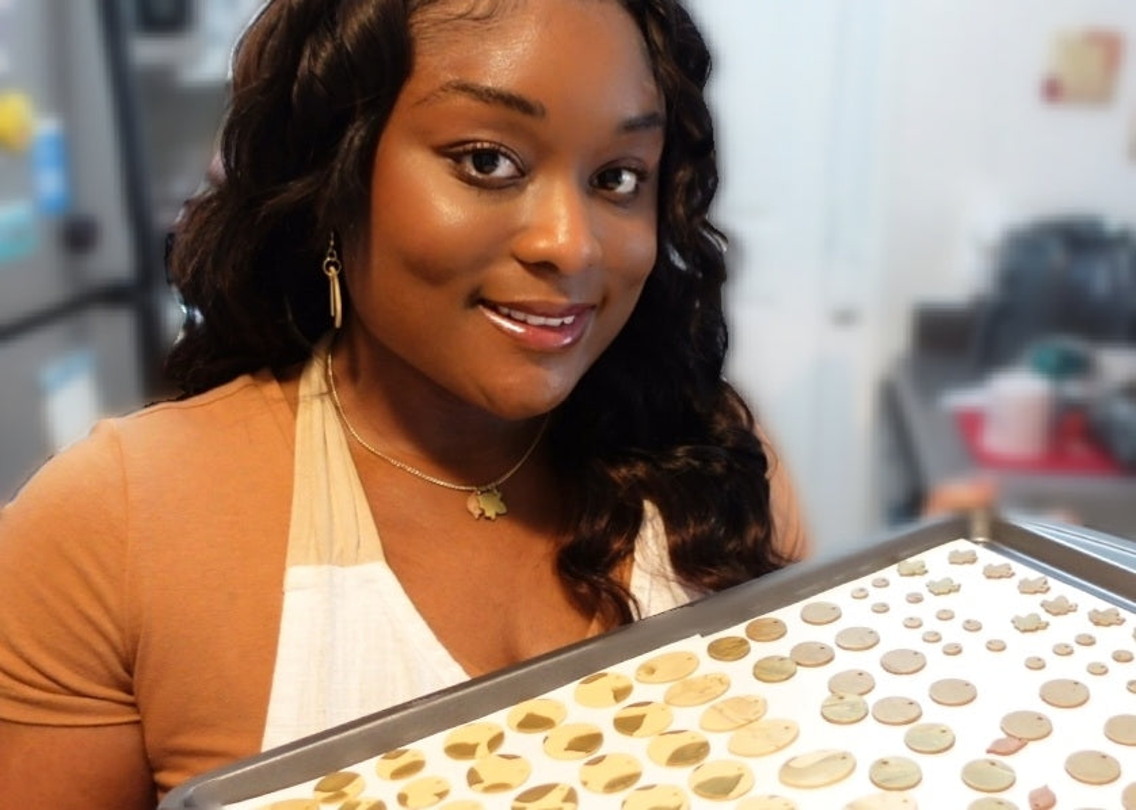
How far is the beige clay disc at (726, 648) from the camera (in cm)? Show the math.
Endpoints: (707, 650), (750, 647)
Actual size ~ 2.0 cm
Apparent size = sqrt((750 - 707)**2 + (650 - 647)**2) = 43 px
Focal length ~ 1150 px
Depth = focal length * actual size / apparent size = 1150 * 2.0 / 43 = 53.5 cm
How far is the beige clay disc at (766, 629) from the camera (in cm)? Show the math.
Endpoints: (745, 629), (787, 629)
Actual size ~ 2.0 cm
Apparent size = 787 - 745 = 42 px
Depth = focal length * actual size / apparent size = 1150 * 2.0 / 42 = 54.8 cm
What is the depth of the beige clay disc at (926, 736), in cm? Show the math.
Endpoints: (904, 738), (955, 738)
Actual size ~ 2.1 cm
Apparent size = 955 - 904 = 51 px
Depth = focal length * actual size / apparent size = 1150 * 2.1 / 51 = 47.4 cm
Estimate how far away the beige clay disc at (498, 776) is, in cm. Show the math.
Endpoints: (466, 773), (530, 773)
Actual size ~ 2.6 cm
Apparent size = 530 - 466 = 64 px
Depth = focal length * actual size / apparent size = 1150 * 2.6 / 64 = 46.7 cm
